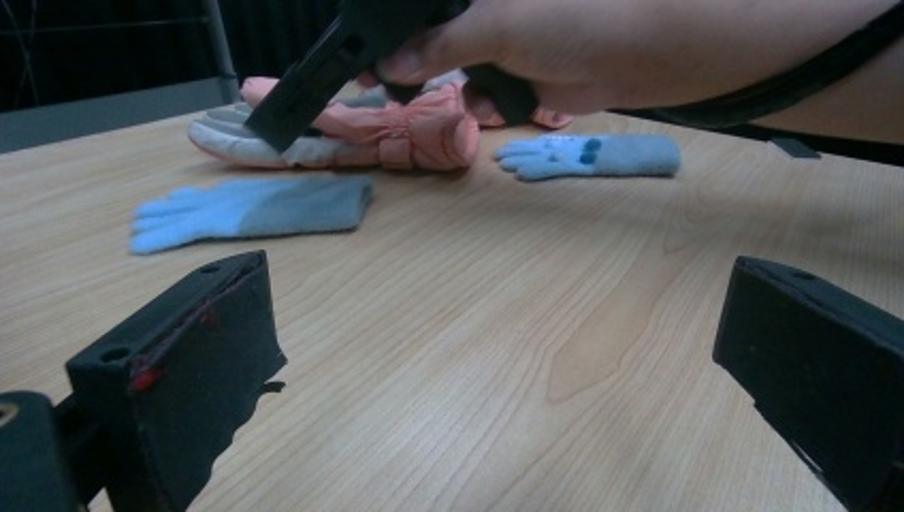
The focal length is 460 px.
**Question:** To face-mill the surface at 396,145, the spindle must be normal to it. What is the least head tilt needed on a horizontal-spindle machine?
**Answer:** 26°.

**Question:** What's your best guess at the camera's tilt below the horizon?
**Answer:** 32°.

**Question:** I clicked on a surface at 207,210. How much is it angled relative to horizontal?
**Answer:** 2°.

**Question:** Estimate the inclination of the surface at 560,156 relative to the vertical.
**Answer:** 83°.

